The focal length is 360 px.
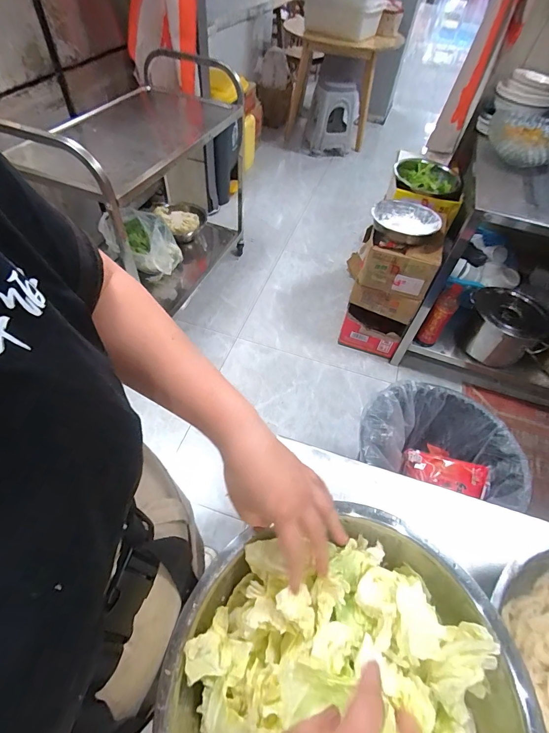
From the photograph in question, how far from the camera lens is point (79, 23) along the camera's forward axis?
1511mm

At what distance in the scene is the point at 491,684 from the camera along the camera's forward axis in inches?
14.13

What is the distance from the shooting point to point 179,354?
0.34m

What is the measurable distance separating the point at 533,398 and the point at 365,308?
0.89 meters

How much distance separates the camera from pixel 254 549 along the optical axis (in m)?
0.38

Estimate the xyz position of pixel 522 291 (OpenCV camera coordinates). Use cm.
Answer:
(109.8, -33.0, 157.5)

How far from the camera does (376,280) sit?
4.538ft

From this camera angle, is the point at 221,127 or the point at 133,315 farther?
the point at 221,127

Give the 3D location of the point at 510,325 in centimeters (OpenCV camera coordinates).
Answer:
(93.3, -16.1, 140.8)

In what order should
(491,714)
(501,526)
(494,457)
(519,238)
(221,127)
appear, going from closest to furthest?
1. (491,714)
2. (501,526)
3. (494,457)
4. (221,127)
5. (519,238)

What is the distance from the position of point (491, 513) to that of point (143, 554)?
521mm

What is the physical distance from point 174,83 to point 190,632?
2.11 metres

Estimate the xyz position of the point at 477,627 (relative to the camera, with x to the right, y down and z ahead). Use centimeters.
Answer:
(21.1, 27.1, 37.1)

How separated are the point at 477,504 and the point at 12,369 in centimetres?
62.5

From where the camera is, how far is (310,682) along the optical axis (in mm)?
318

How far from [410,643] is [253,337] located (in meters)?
1.53

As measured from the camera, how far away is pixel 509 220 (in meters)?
1.18

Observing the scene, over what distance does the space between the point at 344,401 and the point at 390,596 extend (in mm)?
1273

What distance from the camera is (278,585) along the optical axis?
1.256 ft

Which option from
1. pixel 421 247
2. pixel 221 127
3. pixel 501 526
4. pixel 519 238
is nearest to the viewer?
pixel 501 526

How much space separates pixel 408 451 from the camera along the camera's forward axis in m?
1.13

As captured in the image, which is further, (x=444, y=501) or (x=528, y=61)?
(x=528, y=61)
